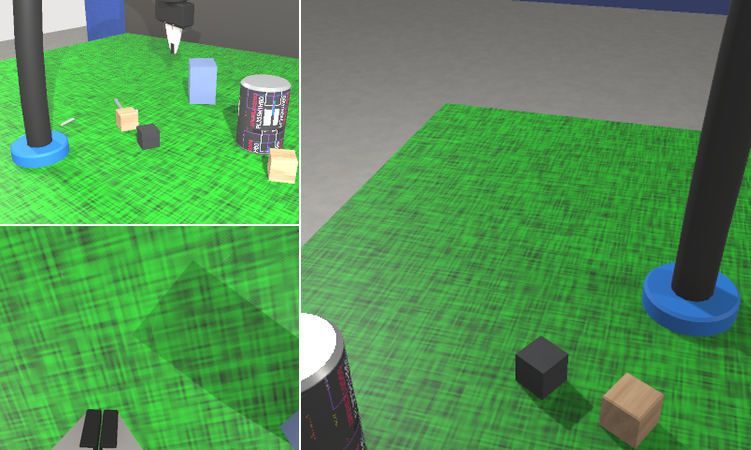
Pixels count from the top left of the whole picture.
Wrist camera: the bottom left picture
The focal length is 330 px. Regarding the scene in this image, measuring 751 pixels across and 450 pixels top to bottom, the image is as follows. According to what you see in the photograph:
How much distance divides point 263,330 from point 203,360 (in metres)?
0.041

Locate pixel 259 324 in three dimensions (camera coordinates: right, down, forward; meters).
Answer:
(0.068, -0.009, 0.208)

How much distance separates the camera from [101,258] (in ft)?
0.639

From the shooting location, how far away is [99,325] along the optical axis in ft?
0.683

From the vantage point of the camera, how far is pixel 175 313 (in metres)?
0.206

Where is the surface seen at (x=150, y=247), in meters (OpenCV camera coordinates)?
(0.000, -0.053, 0.193)

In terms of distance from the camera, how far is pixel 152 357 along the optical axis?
21.5cm

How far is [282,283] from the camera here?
0.200 metres

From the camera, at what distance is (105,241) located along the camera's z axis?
7.55 inches

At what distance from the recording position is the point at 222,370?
0.714ft

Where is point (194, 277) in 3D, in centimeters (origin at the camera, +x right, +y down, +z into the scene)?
(2.7, -3.7, 19.9)

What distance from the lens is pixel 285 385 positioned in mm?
221

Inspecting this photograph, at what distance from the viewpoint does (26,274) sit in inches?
7.79
